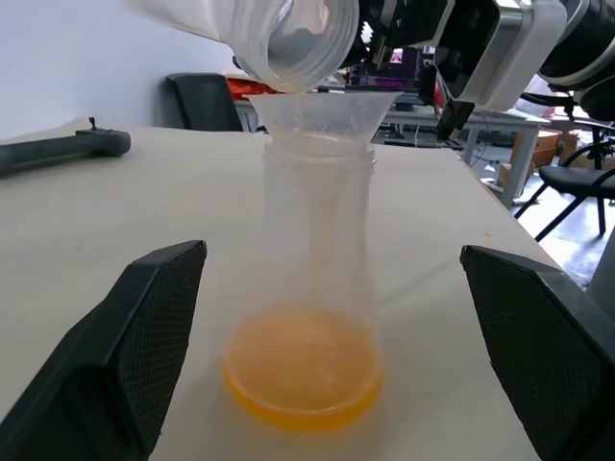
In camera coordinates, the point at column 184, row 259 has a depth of 85 millimetres.
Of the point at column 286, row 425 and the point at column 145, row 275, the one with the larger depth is the point at column 286, row 425.
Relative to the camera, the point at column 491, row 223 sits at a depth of 418 millimetres.
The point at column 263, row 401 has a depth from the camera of 185 millimetres.
